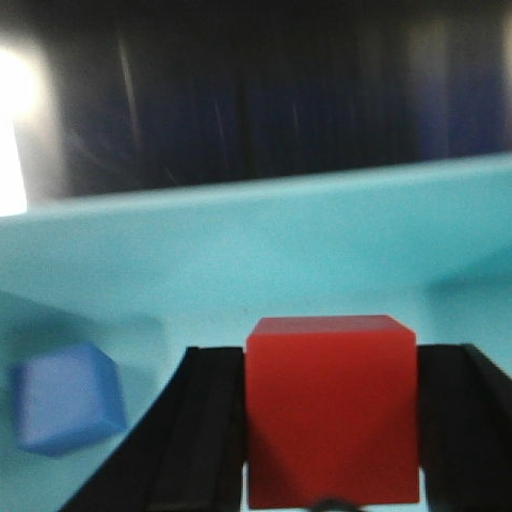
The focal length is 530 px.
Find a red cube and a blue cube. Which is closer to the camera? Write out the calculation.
Red cube: pixel (333, 412), depth ≈ 10.2 cm
Blue cube: pixel (66, 398), depth ≈ 23.2 cm
Depths: 10.2 < 23.2
Answer: red cube
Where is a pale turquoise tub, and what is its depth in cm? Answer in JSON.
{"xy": [306, 245], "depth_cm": 24.2}
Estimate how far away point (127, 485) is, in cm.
7.3
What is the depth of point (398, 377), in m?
0.101
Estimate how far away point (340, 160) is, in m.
0.333
